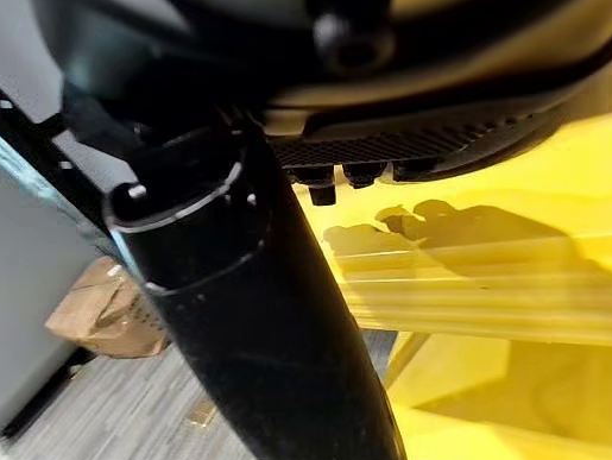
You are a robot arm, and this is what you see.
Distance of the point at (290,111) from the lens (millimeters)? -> about 57mm
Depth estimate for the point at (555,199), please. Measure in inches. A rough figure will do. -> about 6in
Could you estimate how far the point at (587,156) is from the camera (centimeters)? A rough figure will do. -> about 16cm
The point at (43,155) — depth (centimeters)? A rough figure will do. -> about 33cm
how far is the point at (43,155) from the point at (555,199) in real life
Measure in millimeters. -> about 382mm
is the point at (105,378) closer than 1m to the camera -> no
